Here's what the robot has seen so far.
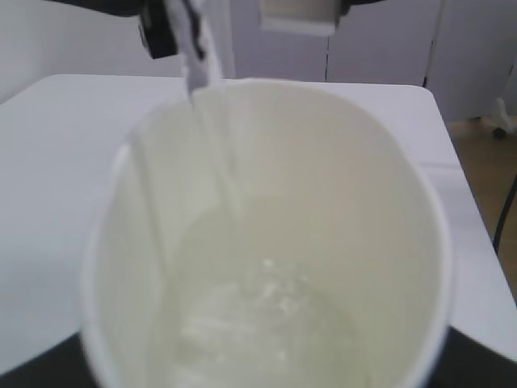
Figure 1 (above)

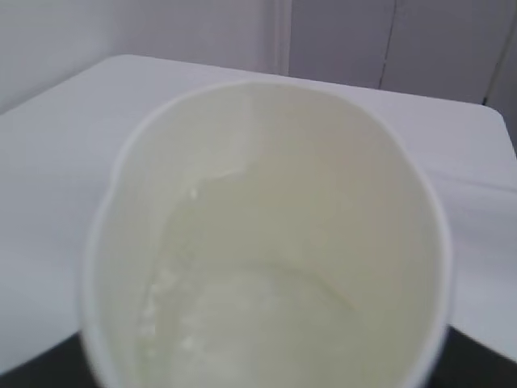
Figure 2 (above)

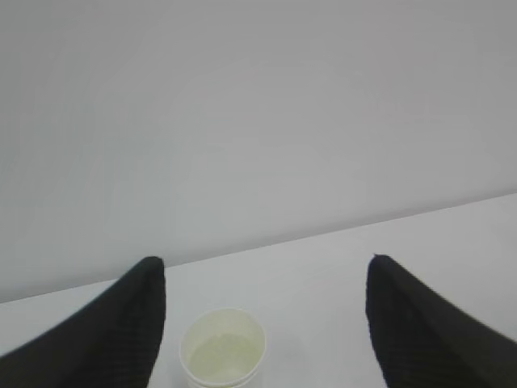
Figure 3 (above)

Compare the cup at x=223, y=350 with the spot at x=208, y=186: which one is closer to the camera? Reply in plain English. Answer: It's the cup at x=223, y=350.
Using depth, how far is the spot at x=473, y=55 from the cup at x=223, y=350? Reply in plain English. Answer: I'd say 486 millimetres.
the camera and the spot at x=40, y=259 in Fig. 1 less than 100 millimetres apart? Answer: no
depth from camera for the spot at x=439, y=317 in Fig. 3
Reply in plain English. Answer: That's 83 millimetres.
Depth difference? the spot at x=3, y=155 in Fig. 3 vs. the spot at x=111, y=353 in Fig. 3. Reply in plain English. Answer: Around 348 millimetres deeper.
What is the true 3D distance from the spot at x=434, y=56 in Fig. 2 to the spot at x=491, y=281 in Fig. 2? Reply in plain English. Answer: They're about 1381 millimetres apart.
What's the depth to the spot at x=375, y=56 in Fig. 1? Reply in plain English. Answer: Roughly 1561 millimetres.
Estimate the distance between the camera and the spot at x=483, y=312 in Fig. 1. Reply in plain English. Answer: 269 millimetres or so.
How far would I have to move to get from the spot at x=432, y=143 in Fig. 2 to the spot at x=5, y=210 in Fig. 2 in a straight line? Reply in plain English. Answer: It comes to 438 millimetres.
